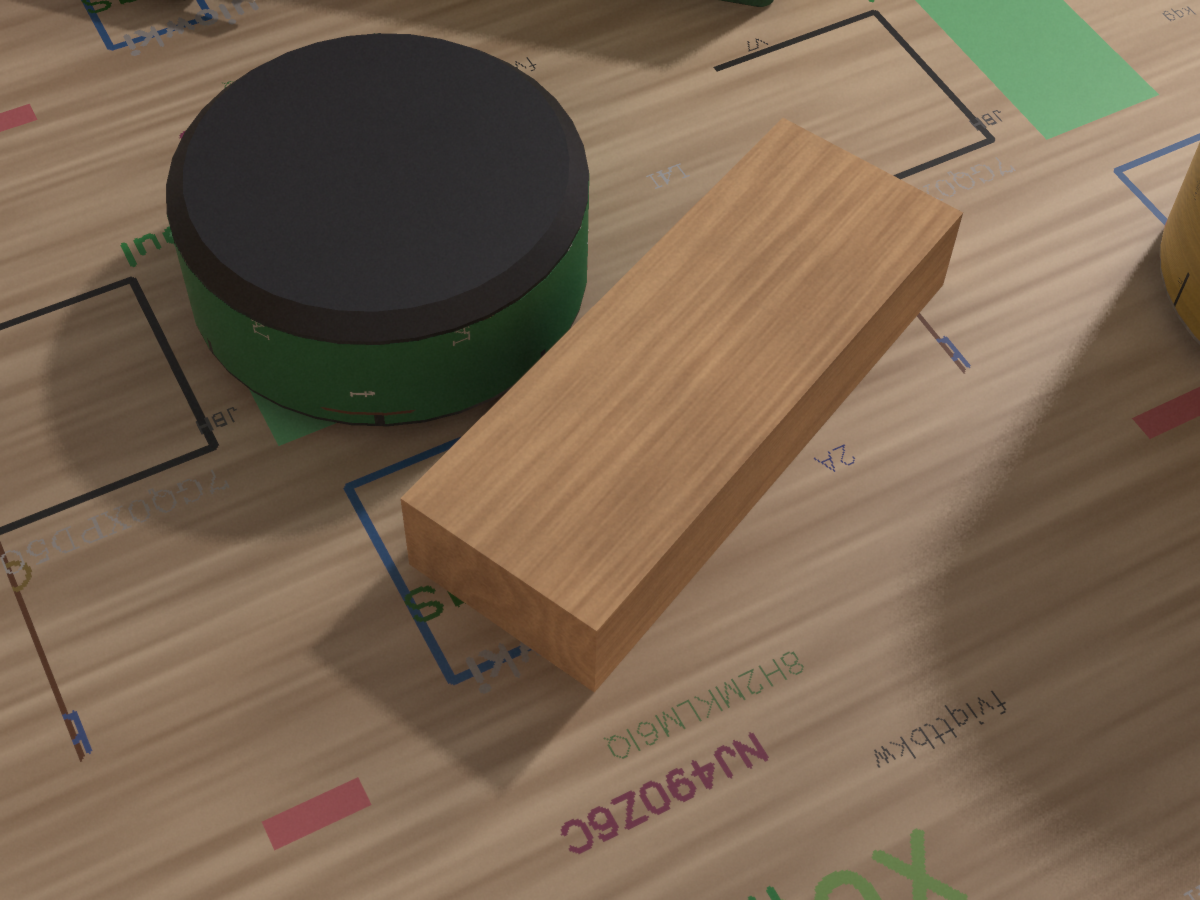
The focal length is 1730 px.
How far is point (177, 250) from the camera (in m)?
0.34
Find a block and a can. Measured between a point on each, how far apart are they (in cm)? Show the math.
Block: at (678, 400), depth ≈ 32.9 cm
Can: at (381, 227), depth ≈ 33.7 cm
Difference across the image ≈ 6.7 cm
Depth difference = 33.7 − 32.9 = 0.8 cm
Straight-line distance = √(difference across the image² + depth difference²) = √(6.7² + 0.8²) = 6.7 cm
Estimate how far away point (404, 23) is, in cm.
42.3
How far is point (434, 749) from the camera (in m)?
0.31
